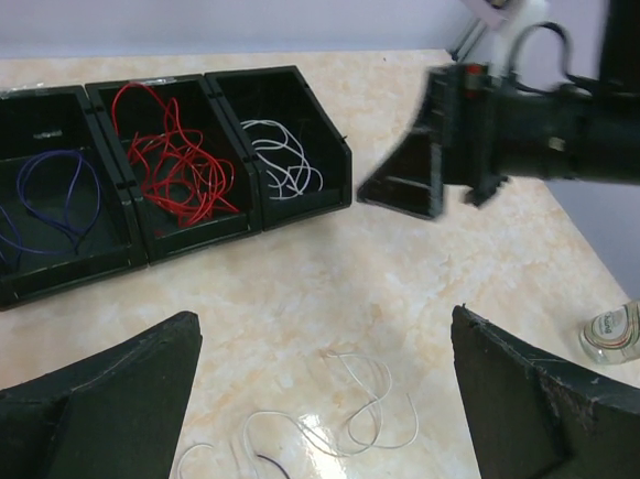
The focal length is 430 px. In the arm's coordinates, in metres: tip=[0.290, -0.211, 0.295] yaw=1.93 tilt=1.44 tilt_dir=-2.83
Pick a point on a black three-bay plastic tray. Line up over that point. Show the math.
Black three-bay plastic tray: at (10, 127)
Going straight down, the gripper lands at: (217, 446)
Error right in the image ~ -0.235 m
Error up in the image ~ 0.256 m
Image right, in the arm's axes = (cos(yaw), sin(yaw)) = (cos(1.93), sin(1.93)) = (-0.352, 0.936)
Image up, in the arm's axes = (-sin(yaw), cos(yaw)) = (-0.936, -0.352)
Move = error right * image right + error up * image up = -0.235 * (-0.352, 0.936) + 0.256 * (-0.936, -0.352) = (-0.157, -0.310) m
Target = tip + move = (0.290, -0.211) + (-0.157, -0.310) = (0.133, -0.521) m
Length of the move = sqrt((-0.157)**2 + (-0.310)**2) = 0.347 m
Lined up before moving (within 0.02 m)? 0.347 >= 0.02, so no
